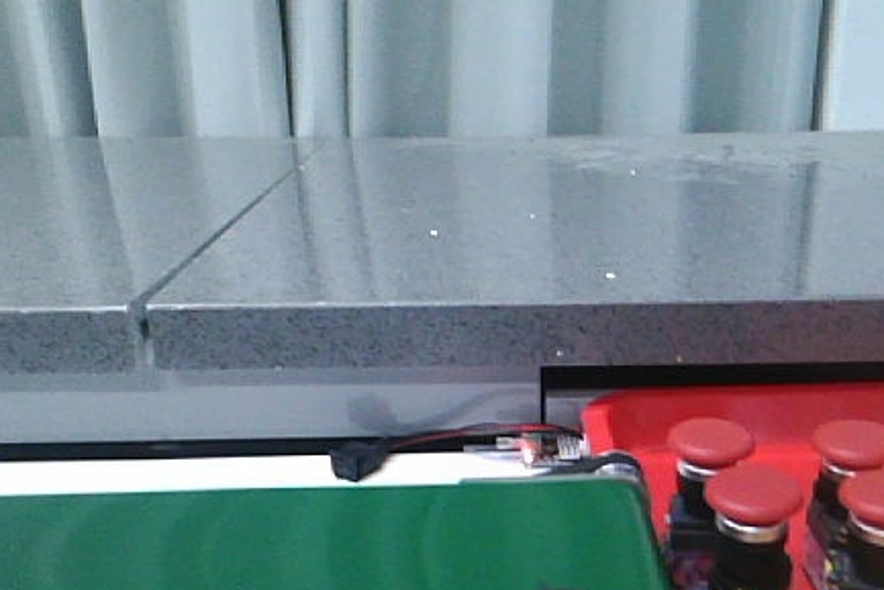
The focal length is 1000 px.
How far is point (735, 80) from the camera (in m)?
1.166
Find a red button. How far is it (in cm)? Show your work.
Position in the image: (750, 495)
Endpoints: (709, 483), (798, 506)
Span in pixels = √((798 − 709)² + (506 − 483)²) = 92 px
Physical span ≈ 3.5 cm
Distance from the camera = focal length × physical span / span in pixels = 1000 × 3.5 / 92 = 38.0 cm
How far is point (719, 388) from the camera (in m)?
0.591
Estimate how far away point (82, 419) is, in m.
0.599
